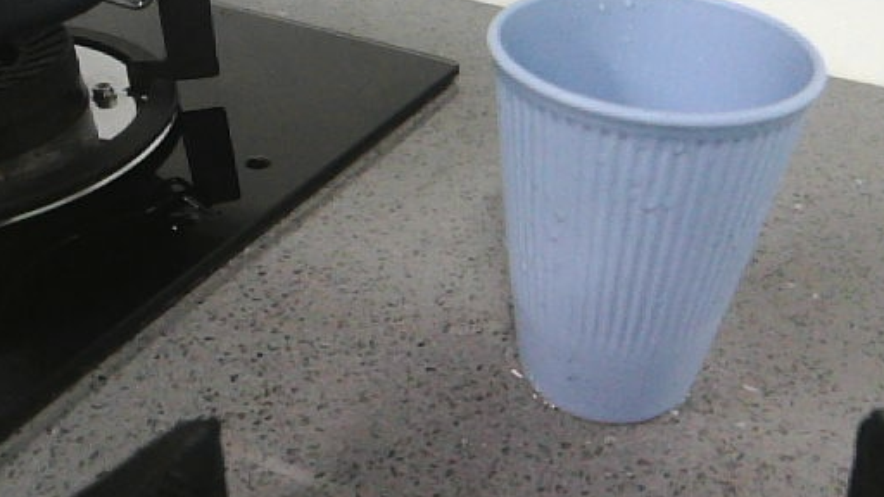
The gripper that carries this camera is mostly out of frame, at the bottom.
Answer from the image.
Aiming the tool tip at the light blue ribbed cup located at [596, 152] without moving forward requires 1 centimeter right and 3 centimeters up.
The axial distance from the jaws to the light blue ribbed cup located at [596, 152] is 7 centimeters.
